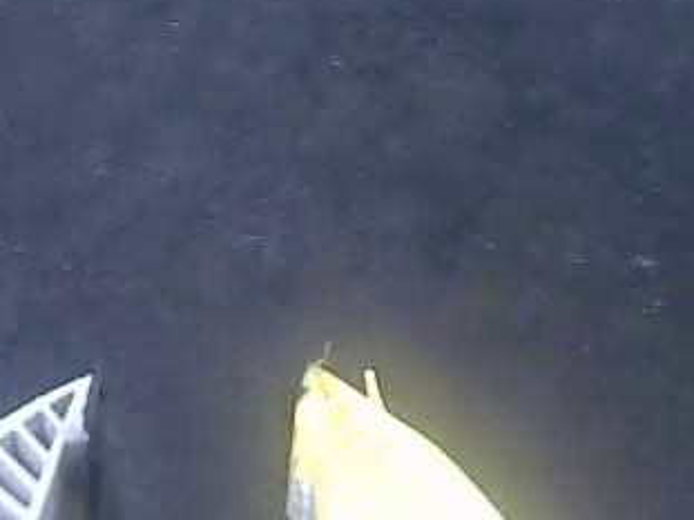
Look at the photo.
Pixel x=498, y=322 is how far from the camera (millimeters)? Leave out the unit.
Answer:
209
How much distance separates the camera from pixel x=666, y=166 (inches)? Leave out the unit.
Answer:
8.8
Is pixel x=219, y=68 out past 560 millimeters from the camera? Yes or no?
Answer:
No.
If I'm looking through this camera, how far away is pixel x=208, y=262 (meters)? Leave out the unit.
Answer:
0.208
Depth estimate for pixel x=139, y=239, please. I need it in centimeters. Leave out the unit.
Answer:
20.9
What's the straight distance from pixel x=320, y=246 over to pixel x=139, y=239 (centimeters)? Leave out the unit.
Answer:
3.8
